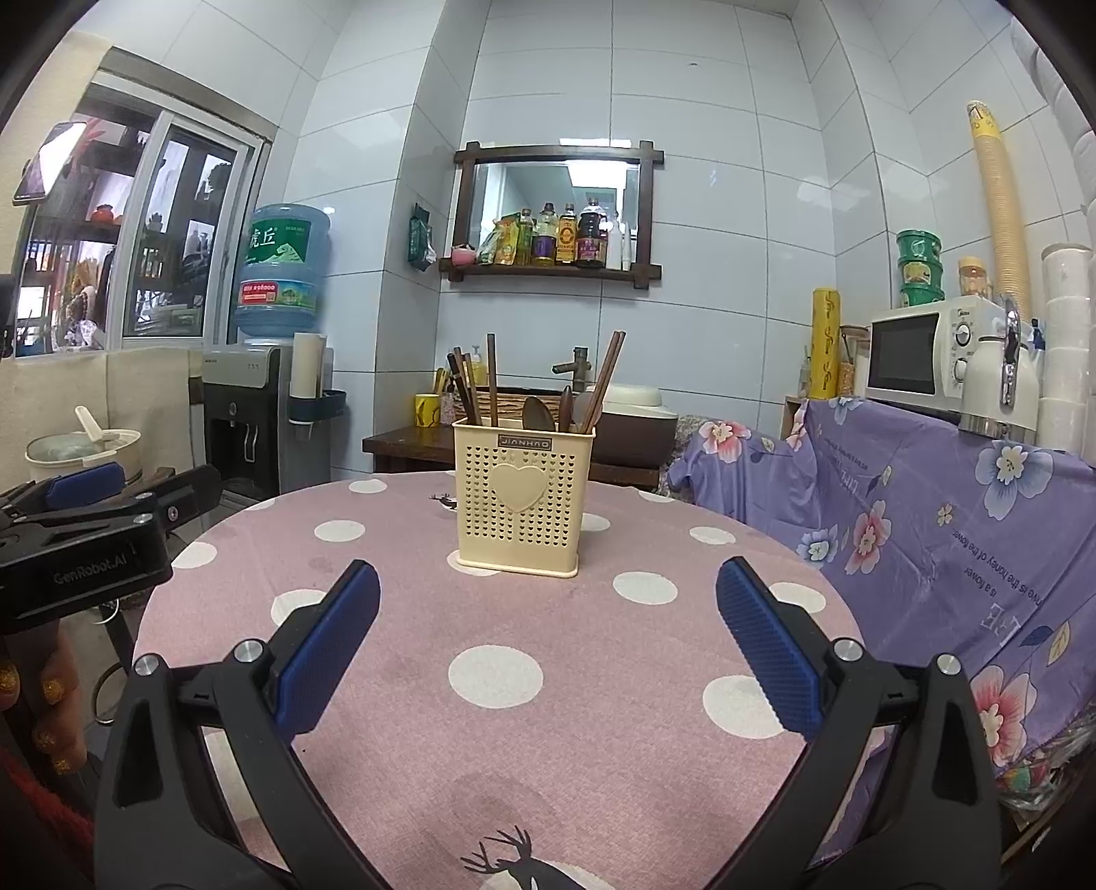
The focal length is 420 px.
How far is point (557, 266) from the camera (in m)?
1.307
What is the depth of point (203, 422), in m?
0.931
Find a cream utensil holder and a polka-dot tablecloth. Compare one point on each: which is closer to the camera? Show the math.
Cream utensil holder: at (522, 498), depth ≈ 41.9 cm
Polka-dot tablecloth: at (494, 726), depth ≈ 22.0 cm
Depths: 22.0 < 41.9
Closer: polka-dot tablecloth
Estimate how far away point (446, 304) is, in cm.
146.7
